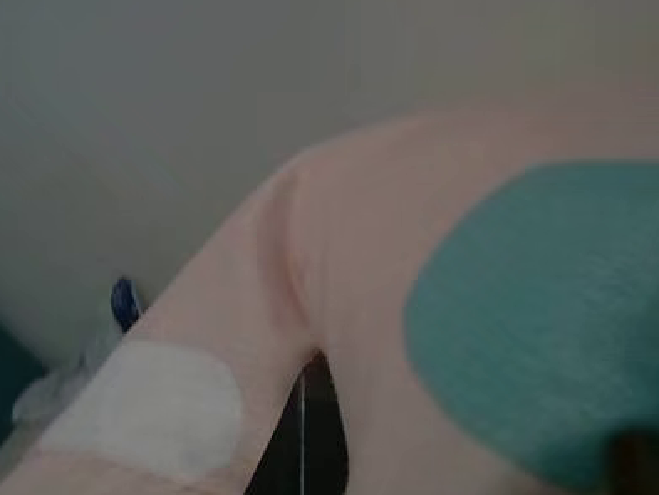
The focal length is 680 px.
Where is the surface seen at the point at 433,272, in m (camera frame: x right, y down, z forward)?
(0.010, 0.002, 0.066)

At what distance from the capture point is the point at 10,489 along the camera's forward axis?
11.7 cm

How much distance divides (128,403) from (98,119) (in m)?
0.843

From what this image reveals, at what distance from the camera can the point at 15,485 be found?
11.6 cm

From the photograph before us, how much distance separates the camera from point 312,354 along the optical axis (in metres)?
0.102

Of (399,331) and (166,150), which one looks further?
(166,150)

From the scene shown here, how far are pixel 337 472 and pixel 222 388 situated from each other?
0.137 feet

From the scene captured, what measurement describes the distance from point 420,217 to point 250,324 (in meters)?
0.047

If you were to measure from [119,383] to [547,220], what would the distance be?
0.283 ft

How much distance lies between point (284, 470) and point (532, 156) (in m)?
0.042

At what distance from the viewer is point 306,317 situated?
0.105m

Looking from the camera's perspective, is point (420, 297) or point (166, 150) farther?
point (166, 150)

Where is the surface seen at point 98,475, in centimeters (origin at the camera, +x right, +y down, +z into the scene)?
(-3.8, 3.7, 10.9)

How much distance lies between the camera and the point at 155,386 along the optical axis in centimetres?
11.6

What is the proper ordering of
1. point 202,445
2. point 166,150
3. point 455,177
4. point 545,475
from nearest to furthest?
1. point 545,475
2. point 455,177
3. point 202,445
4. point 166,150

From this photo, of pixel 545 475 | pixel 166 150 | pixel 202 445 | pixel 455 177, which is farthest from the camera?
pixel 166 150

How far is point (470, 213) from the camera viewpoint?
68 millimetres

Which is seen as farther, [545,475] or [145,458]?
[145,458]

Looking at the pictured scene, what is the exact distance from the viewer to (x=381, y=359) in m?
0.068

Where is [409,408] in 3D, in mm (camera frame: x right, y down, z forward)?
(8, 15, 63)

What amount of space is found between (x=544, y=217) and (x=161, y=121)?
33.92 inches

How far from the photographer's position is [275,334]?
0.109 metres

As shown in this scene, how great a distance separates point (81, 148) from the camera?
0.917 m
